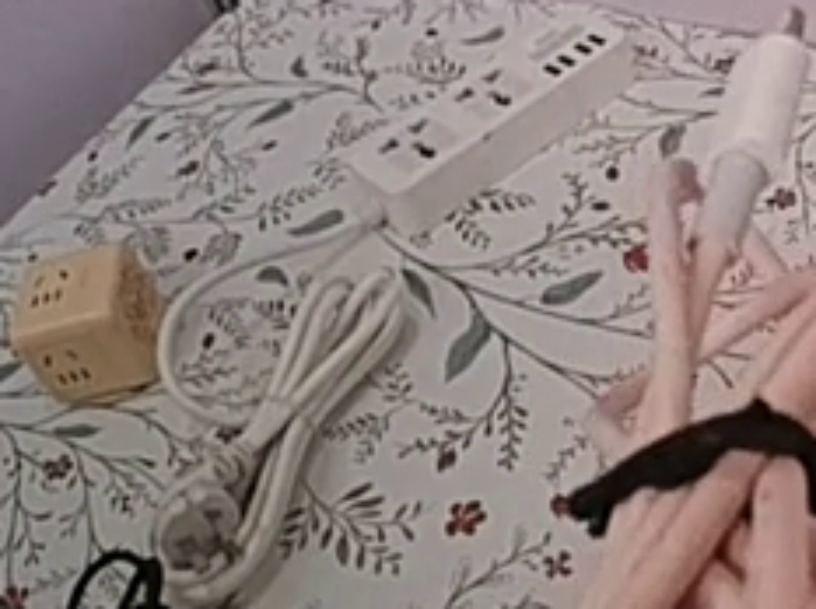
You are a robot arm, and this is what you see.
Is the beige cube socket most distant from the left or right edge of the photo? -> Right.
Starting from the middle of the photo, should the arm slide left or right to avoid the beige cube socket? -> Right.
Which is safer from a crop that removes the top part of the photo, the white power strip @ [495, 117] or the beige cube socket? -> The beige cube socket.
